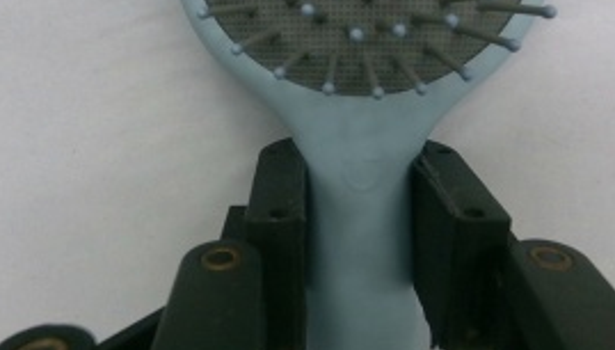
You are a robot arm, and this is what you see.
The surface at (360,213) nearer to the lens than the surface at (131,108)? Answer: Yes
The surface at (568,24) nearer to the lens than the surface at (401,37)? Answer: No
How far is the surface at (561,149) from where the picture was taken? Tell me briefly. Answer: That's 110 mm.
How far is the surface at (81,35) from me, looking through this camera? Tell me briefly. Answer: Looks like 107 mm.
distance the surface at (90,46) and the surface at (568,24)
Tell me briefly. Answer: 105 mm or so.
